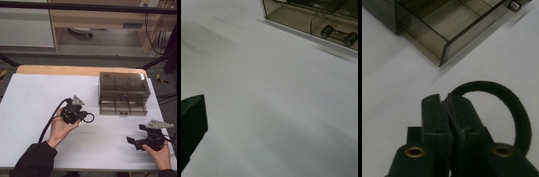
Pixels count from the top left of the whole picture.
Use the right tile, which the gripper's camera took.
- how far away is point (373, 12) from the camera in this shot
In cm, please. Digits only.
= 23.2
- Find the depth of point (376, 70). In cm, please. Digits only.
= 20.8
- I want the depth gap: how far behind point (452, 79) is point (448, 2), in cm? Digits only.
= 4.6
